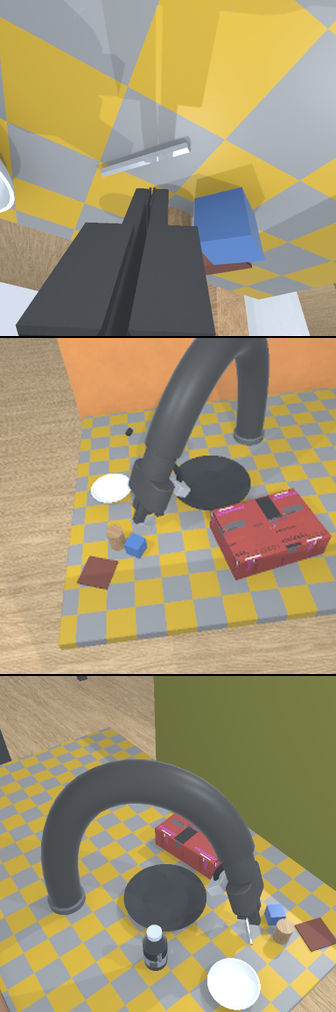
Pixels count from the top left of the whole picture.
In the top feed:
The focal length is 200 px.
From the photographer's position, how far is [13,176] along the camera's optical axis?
15.8cm

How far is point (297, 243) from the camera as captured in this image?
175 mm

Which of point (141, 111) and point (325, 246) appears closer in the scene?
point (141, 111)

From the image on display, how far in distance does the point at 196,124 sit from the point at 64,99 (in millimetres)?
72

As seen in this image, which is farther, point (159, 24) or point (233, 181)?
point (233, 181)

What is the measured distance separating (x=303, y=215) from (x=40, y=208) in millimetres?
227

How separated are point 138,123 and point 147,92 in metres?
0.02

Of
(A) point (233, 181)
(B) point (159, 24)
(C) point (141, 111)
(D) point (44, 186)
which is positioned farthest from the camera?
(D) point (44, 186)

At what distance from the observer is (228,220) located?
122mm

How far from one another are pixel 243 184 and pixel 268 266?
0.14 metres

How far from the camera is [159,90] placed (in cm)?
9.5

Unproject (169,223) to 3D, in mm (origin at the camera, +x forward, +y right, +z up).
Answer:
(150, 2, -42)

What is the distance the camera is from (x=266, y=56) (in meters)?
0.08

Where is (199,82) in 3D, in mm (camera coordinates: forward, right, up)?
(90, 14, 39)

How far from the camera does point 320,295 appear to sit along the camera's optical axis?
195.9cm

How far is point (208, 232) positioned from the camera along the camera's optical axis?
12.3cm

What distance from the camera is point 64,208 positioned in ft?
0.60
